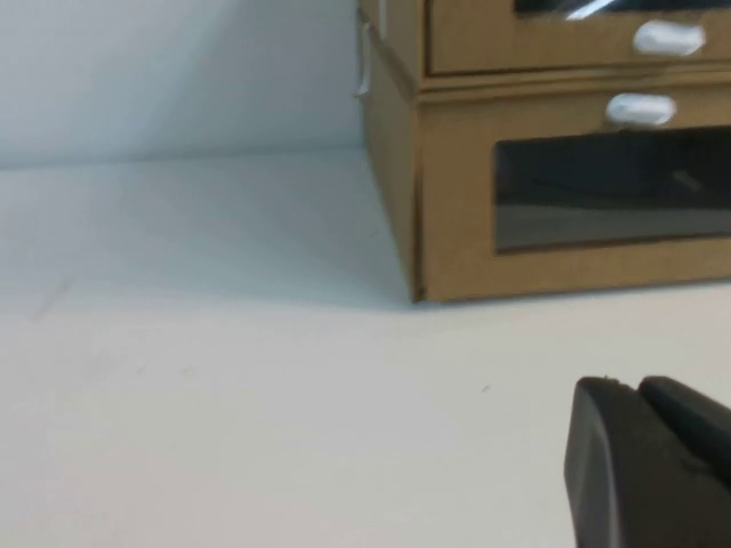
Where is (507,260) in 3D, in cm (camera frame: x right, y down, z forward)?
(9.2, -1.3, 46.0)

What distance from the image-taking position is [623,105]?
41.8 cm

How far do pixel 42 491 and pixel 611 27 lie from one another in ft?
1.284

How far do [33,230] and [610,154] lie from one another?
485 millimetres

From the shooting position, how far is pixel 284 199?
2.130ft

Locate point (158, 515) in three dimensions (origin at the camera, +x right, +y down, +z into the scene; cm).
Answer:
(-9.8, 11.0, 32.7)

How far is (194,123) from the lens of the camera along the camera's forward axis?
760 mm

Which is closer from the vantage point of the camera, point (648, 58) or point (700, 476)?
point (700, 476)

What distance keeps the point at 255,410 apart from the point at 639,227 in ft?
0.902

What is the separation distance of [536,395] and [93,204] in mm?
472

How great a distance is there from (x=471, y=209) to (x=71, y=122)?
50.8 cm

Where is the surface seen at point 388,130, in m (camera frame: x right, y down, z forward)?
(0.016, -0.113, 0.520)

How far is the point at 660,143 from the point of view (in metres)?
0.438

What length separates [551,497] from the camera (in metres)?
0.323

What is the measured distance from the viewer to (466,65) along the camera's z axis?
40.1cm

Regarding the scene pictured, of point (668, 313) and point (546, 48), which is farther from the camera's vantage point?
point (668, 313)

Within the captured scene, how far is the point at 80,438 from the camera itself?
0.377 meters

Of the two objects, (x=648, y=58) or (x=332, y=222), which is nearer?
(x=648, y=58)

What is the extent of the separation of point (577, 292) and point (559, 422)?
13.5 centimetres

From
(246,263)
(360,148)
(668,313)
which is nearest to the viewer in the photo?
(668,313)

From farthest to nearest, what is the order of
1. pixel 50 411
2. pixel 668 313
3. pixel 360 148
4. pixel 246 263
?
pixel 360 148 > pixel 246 263 > pixel 668 313 > pixel 50 411

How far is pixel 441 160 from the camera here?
16.76 inches

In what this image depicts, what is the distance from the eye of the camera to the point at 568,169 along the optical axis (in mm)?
440
